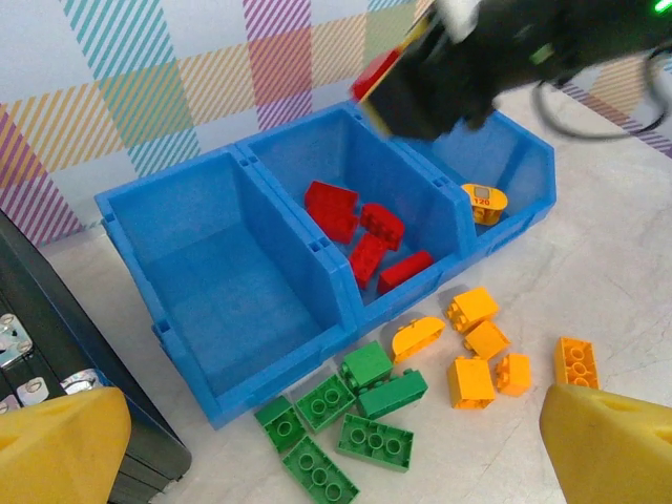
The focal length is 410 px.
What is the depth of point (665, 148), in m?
0.713
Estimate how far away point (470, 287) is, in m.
0.487
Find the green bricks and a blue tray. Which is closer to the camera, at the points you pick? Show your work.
Green bricks: at (376, 444), depth: about 36.8 cm
Blue tray: at (156, 210), depth: about 44.2 cm
Depths: 36.8 < 44.2
Closer to the camera: green bricks
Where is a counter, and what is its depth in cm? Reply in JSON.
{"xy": [620, 263], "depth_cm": 51.7}
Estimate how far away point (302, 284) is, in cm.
43.1
